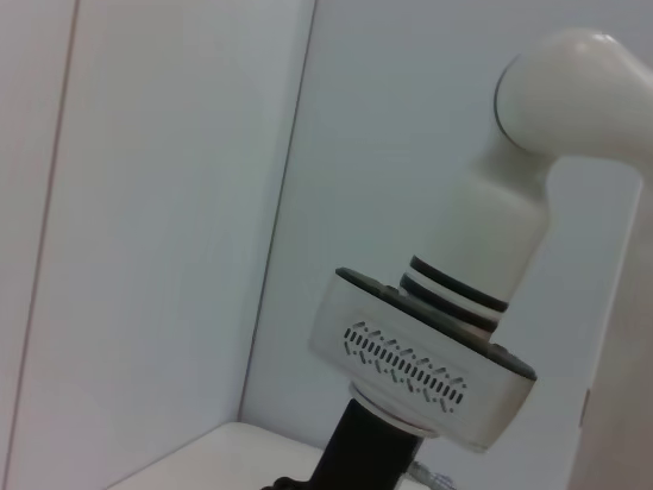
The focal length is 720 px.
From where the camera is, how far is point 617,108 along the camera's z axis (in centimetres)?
38.5

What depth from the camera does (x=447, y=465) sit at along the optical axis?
2.731 ft

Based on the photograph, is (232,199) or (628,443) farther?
(628,443)

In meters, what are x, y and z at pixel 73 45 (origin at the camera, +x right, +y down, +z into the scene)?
(-0.177, -0.140, 0.513)

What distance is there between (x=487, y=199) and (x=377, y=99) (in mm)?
438

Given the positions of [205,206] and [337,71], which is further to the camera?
[337,71]

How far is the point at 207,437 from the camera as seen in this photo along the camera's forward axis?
84.5 centimetres

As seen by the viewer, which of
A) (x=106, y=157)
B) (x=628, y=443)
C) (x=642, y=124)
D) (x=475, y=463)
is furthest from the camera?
(x=628, y=443)

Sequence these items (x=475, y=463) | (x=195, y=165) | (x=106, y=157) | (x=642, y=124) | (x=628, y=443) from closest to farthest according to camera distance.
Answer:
1. (x=642, y=124)
2. (x=106, y=157)
3. (x=195, y=165)
4. (x=475, y=463)
5. (x=628, y=443)

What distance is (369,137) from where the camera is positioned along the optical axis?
32.99 inches

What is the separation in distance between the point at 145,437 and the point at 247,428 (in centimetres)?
19.0

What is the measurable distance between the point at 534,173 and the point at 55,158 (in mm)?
330

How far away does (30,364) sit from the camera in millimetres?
548

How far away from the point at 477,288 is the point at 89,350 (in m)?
0.350

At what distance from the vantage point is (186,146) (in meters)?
0.672

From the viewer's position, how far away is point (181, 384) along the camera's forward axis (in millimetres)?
769

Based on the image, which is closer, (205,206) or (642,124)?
(642,124)

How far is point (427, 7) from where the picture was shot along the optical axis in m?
0.806

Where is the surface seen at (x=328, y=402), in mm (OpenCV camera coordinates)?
(3, 191, 877)

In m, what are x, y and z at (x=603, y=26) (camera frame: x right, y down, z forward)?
(0.284, -0.224, 0.749)

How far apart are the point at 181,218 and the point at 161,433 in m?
0.232

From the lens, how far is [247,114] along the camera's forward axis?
76.5 cm

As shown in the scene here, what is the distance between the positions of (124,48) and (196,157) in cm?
15.1
